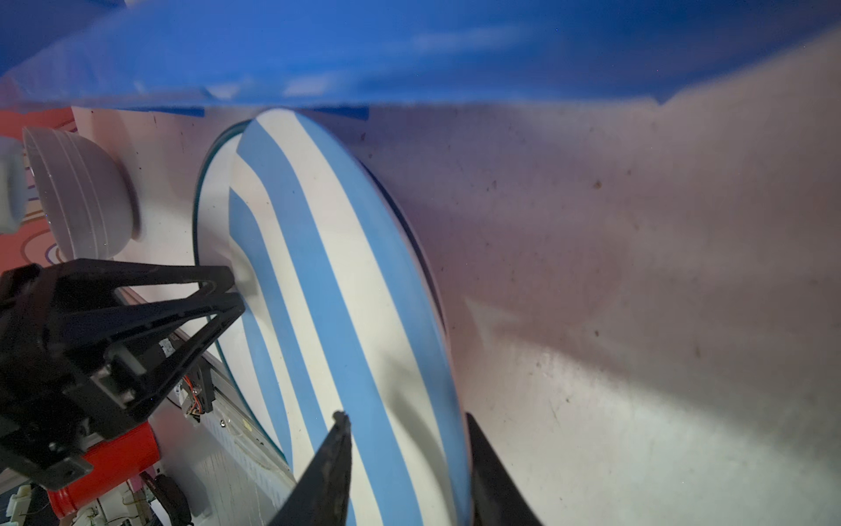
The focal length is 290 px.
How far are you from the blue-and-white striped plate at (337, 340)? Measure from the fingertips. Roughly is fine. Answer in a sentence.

From the end effector fingertips to the blue-and-white striped plate it is 0.05 m.

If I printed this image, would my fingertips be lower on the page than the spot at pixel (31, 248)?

Yes.

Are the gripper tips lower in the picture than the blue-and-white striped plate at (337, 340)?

Yes.

